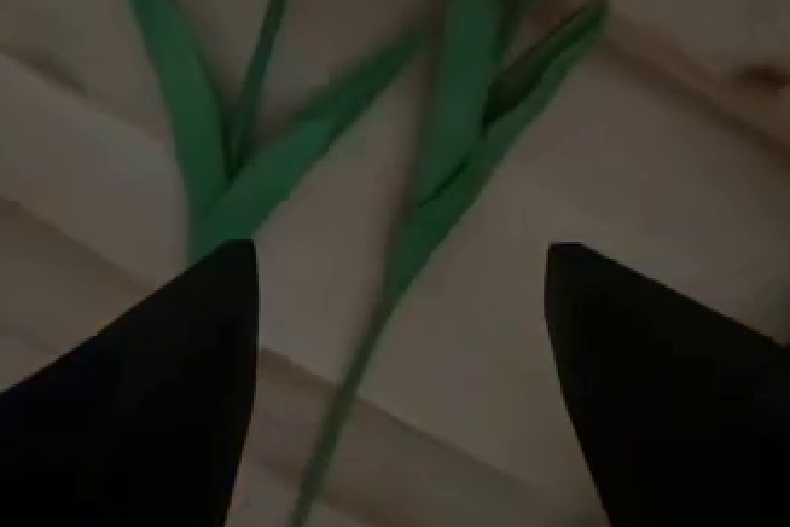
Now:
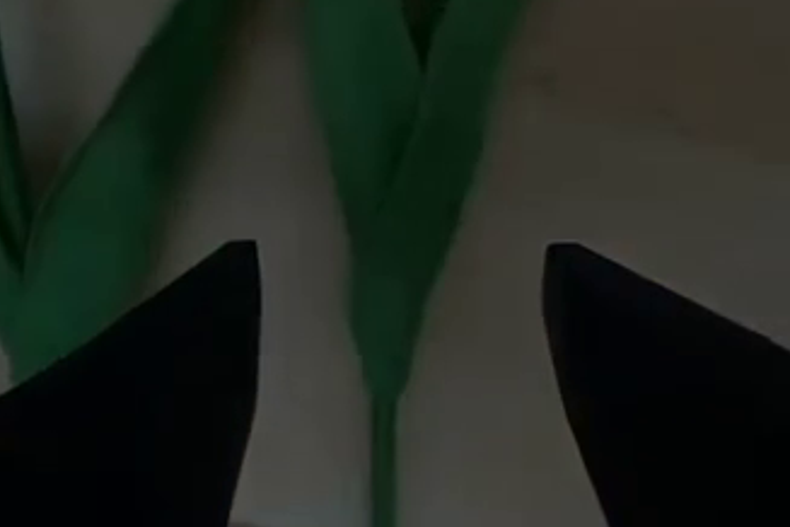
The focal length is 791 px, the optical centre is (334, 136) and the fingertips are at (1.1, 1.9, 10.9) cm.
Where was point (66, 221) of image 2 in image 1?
[265, 161]
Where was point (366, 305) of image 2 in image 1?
[395, 243]
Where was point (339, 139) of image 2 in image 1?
[419, 159]
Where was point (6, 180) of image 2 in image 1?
[238, 131]
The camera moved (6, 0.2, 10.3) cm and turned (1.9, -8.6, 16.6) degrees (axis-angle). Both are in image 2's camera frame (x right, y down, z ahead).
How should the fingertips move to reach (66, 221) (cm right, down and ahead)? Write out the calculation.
Match in image 1: (265, 161)
Lens distortion: small
With the camera's turn undone = (265, 161) rotated by (-1.9, 8.6, -16.6) degrees = (396, 189)
Disparity in x = 396 − 66 = 330 px
Pixels from centre = 396 − 334 = 62 px
Depth = (focal length × move right − pixels from centre × move ahead) / disparity = (791 × 6 − 62 × 10.3) / 330 = (4746 − 638.6) / 330 = 4107.4 / 330 = 12.4 cm
Right of the camera = (x − centre x) × depth / focal length = (66 − 334) × 12.4 / 791 = -4.2 cm
Down from the camera = (y − centre y) × depth / focal length = (221 − 136) × 12.4 / 791 = 1.3 cm
From the fingertips = (right, down, depth) − fingertips = (-4.2, 1.3, 12.4) − (1.1, 1.9, 10.9) = (-5.3, -0.6, 1.5) cm
Between the fingers? no
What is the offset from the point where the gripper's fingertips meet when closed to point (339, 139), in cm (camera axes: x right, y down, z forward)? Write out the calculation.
Match in image 1: (419, 159)
Lens distortion: small
With the camera's turn undone = (419, 159) rotated by (-1.9, 8.6, -16.6) degrees = (547, 143)
Disparity in x = 547 − 339 = 208 px
Pixels from centre = 547 − 334 = 213 px
Depth = (focal length × move right − pixels from centre × move ahead) / disparity = (791 × 6 − 213 × 10.3) / 208 = (4746 − 2193.9) / 208 = 2552.1 / 208 = 12.3 cm
Right of the camera = (x − centre x) × depth / focal length = (339 − 334) × 12.3 / 791 = 0.1 cm
Down from the camera = (y − centre y) × depth / focal length = (139 − 136) × 12.3 / 791 = 0.0 cm
From the fingertips = (right, down, depth) − fingertips = (0.1, 0.0, 12.3) − (1.1, 1.9, 10.9) = (-1.0, -1.9, 1.4) cm
Between the fingers? no
